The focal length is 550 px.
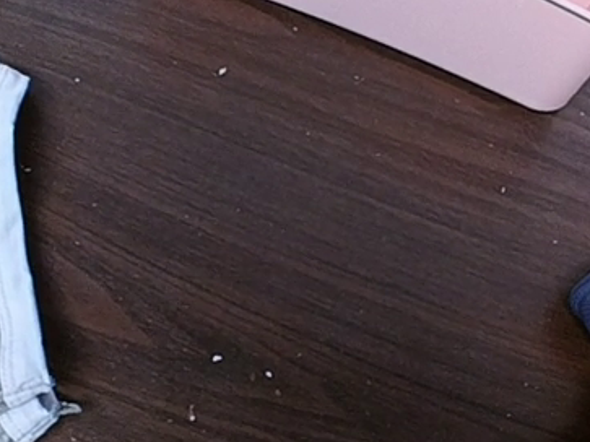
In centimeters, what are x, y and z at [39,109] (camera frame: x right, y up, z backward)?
(-13.5, 5.7, -26.6)

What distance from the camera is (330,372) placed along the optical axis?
21.6 centimetres

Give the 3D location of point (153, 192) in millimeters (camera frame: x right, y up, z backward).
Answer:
(-65, 13, -249)

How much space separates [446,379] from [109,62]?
234mm

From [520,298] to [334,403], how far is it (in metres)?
0.10

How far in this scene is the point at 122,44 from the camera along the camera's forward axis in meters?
0.29

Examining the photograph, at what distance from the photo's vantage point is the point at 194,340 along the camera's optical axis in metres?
0.22

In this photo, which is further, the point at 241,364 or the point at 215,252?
the point at 215,252

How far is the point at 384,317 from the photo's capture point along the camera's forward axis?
0.23m

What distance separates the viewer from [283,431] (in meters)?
0.20

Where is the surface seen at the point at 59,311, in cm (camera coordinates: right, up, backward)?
(-10.1, -3.7, -21.8)

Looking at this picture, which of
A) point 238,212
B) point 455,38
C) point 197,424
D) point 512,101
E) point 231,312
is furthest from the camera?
point 512,101

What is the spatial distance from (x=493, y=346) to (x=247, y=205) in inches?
4.97

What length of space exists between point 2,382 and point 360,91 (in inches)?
8.70

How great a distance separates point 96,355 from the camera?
0.694 ft

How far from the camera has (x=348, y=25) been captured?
0.30m

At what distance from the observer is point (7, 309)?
20.2 centimetres

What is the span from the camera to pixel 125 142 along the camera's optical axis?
261 millimetres

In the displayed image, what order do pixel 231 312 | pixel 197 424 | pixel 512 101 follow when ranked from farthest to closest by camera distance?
pixel 512 101
pixel 231 312
pixel 197 424

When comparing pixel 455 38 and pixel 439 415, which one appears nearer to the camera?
pixel 439 415

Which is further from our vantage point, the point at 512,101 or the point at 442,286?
the point at 512,101

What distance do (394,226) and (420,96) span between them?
0.09 meters

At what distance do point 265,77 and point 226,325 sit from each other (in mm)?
136
